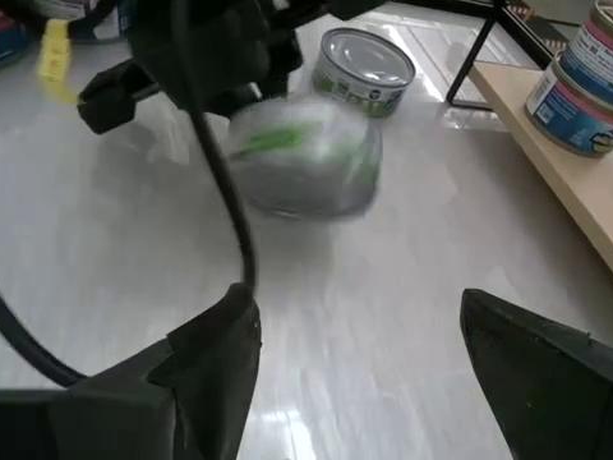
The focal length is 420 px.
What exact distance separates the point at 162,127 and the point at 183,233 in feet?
0.30

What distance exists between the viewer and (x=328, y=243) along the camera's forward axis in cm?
25.6

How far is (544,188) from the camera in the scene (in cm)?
35.0

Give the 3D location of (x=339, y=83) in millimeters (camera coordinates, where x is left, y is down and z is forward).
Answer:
(-27, -118, 333)

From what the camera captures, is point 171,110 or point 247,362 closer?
point 247,362

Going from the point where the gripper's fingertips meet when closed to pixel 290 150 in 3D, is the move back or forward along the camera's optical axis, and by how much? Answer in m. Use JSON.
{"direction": "forward", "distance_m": 0.094}

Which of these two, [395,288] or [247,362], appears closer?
[247,362]

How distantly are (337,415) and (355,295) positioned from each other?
0.222 ft

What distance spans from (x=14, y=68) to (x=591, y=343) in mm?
351

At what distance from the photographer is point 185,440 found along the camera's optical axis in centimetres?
6.2

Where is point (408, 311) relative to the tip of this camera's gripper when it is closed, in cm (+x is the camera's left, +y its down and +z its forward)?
(-4.2, 2.8, 13.0)

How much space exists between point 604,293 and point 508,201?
0.10 m

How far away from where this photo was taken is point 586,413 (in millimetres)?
60

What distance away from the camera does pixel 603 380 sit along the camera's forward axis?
0.06 m

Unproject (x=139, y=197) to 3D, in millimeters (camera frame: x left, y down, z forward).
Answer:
(96, -19, 244)

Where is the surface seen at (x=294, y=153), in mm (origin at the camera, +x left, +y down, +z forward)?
(6, -37, 202)

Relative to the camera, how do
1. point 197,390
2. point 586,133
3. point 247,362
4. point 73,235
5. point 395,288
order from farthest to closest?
point 586,133 → point 395,288 → point 73,235 → point 247,362 → point 197,390

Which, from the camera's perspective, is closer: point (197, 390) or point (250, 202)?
point (197, 390)

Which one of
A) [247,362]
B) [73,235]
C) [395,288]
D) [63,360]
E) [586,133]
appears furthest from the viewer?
[586,133]

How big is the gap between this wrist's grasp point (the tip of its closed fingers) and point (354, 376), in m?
0.11

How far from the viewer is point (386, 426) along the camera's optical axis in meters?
0.20

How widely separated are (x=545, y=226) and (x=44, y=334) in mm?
337

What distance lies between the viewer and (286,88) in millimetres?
244

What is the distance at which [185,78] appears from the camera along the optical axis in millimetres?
175

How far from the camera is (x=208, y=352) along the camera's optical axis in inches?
2.73

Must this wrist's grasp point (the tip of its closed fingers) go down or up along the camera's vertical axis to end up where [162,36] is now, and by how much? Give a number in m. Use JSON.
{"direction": "up", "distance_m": 0.094}

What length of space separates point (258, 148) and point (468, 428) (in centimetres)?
17.6
